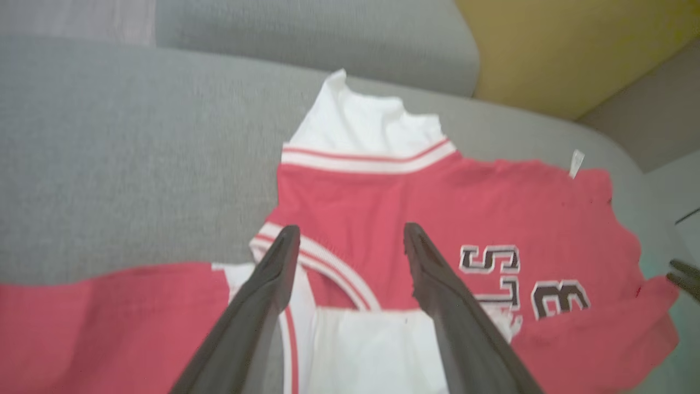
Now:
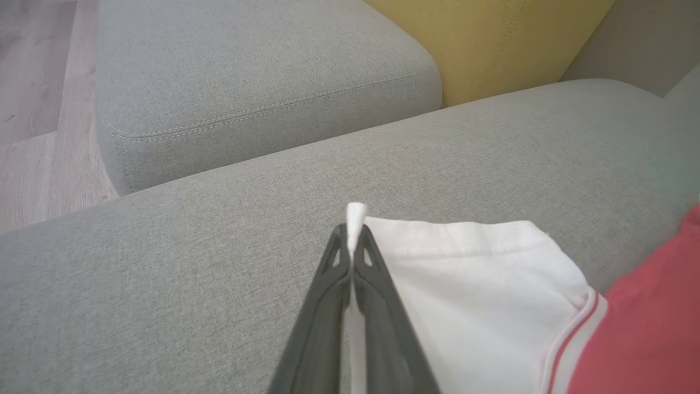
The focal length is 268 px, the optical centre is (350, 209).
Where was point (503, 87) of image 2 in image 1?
[526, 108]
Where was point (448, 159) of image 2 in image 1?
[470, 134]
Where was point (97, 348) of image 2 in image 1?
[169, 151]
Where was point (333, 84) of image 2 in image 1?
[393, 38]
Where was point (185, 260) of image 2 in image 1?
[251, 117]
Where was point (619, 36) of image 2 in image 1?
[634, 106]
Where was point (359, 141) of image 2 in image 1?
[405, 92]
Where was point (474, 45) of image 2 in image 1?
[519, 60]
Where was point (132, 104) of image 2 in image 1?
out of view
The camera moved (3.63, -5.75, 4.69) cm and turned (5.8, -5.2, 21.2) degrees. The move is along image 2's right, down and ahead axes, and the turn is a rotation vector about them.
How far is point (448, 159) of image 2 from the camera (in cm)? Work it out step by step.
Same point in image 1: (470, 134)
Lens distortion: small
With the camera's turn undone = (470, 134) rotated by (-5.8, 5.2, -21.2) degrees = (464, 117)
Shift in y = 117 - 159 = -42 px
Pixels from centre = 117 - 209 = -92 px
Depth = (focal length * move down - pixels from centre * move ahead) / shift = (268 * (-5.75) - (-92) * 4.69) / (-42) = (-1541 - (-431.48)) / (-42) = -1109.52 / (-42) = 26.4 cm
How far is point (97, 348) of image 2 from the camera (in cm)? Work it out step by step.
Same point in image 1: (169, 151)
Lens distortion: too large to triangulate
Estimated depth ≈ 14.6 cm
